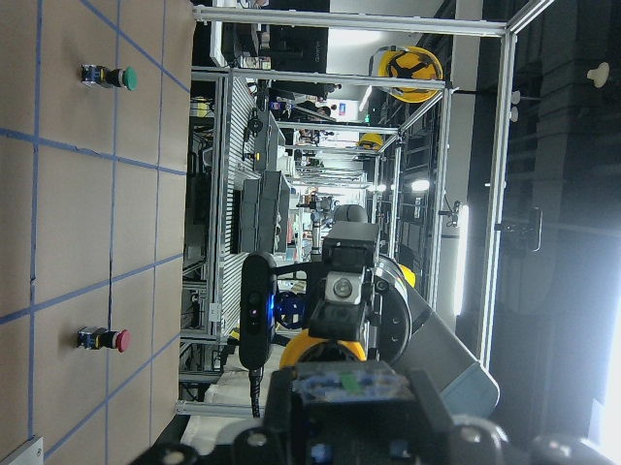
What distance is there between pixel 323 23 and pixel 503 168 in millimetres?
716

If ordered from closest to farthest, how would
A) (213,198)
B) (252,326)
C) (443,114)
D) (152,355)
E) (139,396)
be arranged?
(252,326)
(139,396)
(152,355)
(213,198)
(443,114)

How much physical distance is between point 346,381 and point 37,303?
0.666m

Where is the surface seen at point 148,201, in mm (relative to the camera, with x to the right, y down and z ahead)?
(-386, -79, 1059)

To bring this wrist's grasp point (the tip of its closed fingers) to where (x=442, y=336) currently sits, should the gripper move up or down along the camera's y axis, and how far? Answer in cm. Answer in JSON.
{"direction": "down", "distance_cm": 4.0}

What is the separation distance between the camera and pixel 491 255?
1443mm

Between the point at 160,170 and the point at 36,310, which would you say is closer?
the point at 36,310

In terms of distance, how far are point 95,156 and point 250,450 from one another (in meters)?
0.804

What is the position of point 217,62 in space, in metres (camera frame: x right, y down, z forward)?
(-0.420, -0.759, 1.983)

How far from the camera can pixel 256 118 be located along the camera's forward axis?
8.288 ft

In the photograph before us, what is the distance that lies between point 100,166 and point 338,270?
27.96 inches

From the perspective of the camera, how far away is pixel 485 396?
41.9cm

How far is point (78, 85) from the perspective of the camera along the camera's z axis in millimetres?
724

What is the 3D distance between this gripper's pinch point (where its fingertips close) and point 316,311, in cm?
10.1

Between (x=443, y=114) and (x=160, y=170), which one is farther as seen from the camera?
(x=443, y=114)

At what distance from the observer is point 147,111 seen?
40.09 inches

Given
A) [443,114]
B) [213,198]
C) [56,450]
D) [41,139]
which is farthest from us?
[443,114]

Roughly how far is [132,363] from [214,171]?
1.137 meters

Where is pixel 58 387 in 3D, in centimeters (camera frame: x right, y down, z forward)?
(-41.1, 24.9, 72.4)

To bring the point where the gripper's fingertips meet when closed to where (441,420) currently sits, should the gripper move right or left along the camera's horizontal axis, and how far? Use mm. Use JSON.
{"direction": "right", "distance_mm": 22}

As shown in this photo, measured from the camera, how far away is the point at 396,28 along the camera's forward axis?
4.647 ft

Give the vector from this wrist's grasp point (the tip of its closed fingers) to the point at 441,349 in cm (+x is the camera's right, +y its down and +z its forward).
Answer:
(10.8, 5.0, 26.2)

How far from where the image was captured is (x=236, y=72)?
1.997m

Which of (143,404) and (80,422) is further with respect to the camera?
(143,404)

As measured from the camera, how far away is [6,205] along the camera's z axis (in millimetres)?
577

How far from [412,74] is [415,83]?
0.574 ft

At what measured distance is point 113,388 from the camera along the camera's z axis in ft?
3.049
